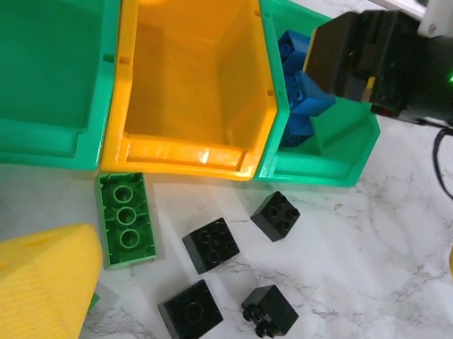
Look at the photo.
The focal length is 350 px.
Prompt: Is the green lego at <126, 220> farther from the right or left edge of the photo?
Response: right

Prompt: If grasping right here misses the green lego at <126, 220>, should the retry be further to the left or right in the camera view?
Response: left

